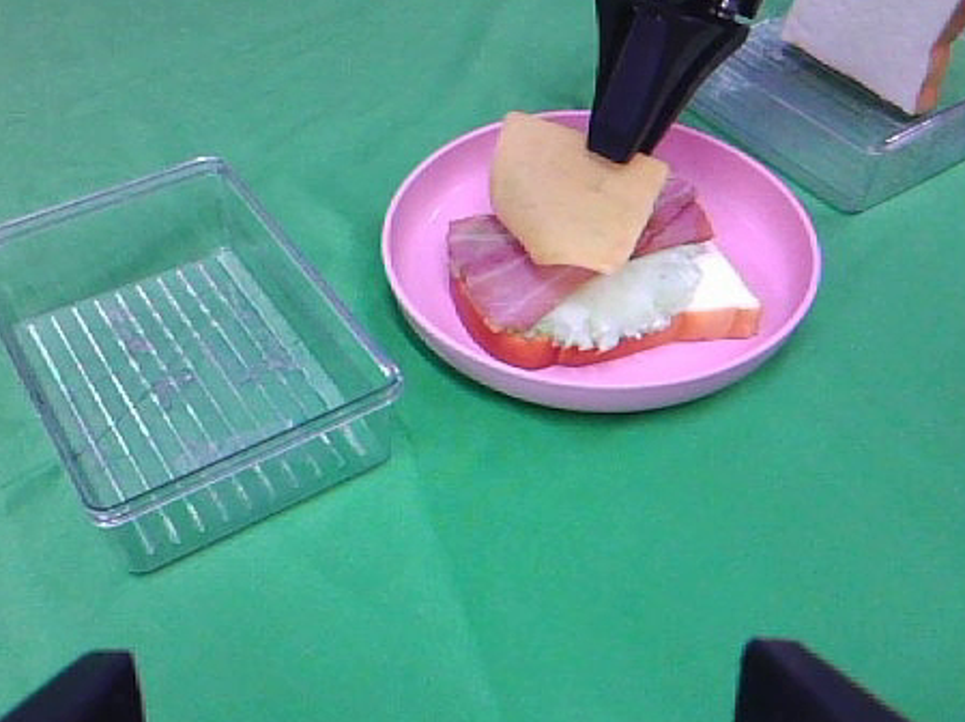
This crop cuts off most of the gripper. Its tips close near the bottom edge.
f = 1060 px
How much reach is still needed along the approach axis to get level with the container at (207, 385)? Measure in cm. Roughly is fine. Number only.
37
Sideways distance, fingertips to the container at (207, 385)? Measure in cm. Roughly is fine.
10 left
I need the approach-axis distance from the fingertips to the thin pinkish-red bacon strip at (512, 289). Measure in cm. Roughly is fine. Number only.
39
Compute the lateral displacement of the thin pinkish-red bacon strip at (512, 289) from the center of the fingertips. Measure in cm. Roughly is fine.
4 right
